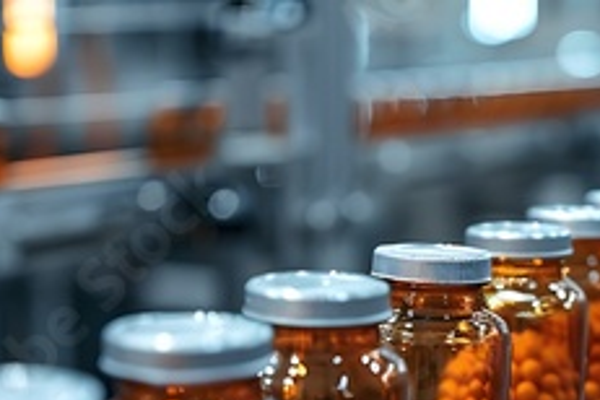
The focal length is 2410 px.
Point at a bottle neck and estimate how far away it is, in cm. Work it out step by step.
Pixel: (185, 398)
Edges: (115, 398), (261, 393)
Apparent span = √((261 − 115)² + (398 − 393)²) = 146 px
True span ≈ 3.9 cm
Distance = focal length × true span ÷ apparent span = 2410 × 3.9 ÷ 146 = 64.4 cm
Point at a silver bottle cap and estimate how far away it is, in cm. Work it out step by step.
Pixel: (185, 349)
Edges: (102, 349), (271, 346)
Apparent span = √((271 − 102)² + (349 − 346)²) = 169 px
True span ≈ 4.4 cm
Distance = focal length × true span ÷ apparent span = 2410 × 4.4 ÷ 169 = 62.7 cm
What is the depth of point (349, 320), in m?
0.694
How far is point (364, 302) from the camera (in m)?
0.696
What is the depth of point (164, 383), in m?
0.623
